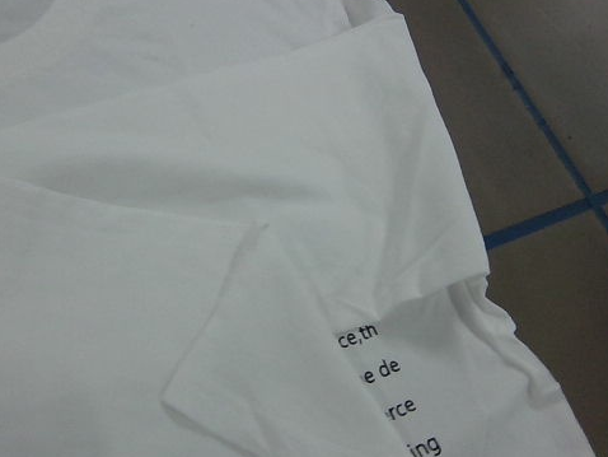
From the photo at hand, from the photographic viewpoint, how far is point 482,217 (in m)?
0.415

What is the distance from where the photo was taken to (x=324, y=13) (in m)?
0.445

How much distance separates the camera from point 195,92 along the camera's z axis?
1.204 ft

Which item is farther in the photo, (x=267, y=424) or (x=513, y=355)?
(x=513, y=355)

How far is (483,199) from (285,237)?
16.3 centimetres

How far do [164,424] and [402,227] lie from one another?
17.7cm

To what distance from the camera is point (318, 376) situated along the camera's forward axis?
0.308m

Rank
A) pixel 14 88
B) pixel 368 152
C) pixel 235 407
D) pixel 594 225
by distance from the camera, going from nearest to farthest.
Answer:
pixel 235 407 < pixel 14 88 < pixel 368 152 < pixel 594 225

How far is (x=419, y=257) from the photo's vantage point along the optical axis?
1.141ft

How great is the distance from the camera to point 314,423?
11.66 inches

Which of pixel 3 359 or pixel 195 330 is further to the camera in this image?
pixel 195 330

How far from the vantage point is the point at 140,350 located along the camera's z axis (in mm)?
284

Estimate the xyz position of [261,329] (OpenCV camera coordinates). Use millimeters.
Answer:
(-22, 52, 310)

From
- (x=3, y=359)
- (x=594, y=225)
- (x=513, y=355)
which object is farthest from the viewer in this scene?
(x=594, y=225)

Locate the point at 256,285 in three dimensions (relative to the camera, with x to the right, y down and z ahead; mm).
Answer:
(-26, 31, 321)

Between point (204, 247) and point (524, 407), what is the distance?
20.9 centimetres

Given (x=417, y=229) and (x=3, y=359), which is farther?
(x=417, y=229)

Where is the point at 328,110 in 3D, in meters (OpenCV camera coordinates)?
(0.017, -0.080, 0.400)

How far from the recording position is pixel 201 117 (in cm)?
36.0

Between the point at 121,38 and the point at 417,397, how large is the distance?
0.910 feet

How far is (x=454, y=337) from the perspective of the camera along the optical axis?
1.167 ft

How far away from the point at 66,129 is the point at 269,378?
0.174 metres

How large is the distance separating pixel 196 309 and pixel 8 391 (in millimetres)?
91
